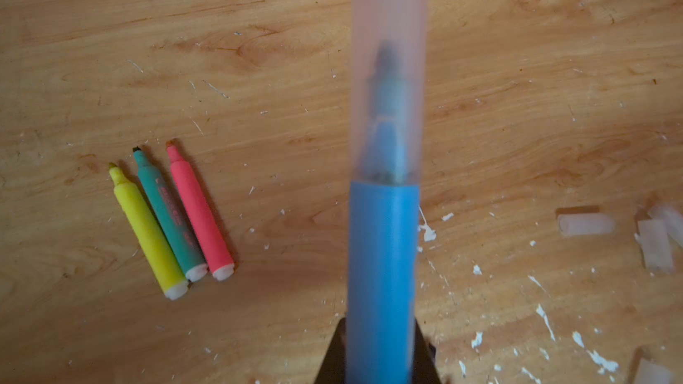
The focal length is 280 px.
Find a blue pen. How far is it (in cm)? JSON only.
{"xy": [379, 272], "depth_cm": 5.6}
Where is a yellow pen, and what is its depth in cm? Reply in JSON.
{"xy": [157, 252], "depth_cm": 20.7}
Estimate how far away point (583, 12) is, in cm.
30.3
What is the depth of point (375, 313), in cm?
5.7
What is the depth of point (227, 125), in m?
0.256
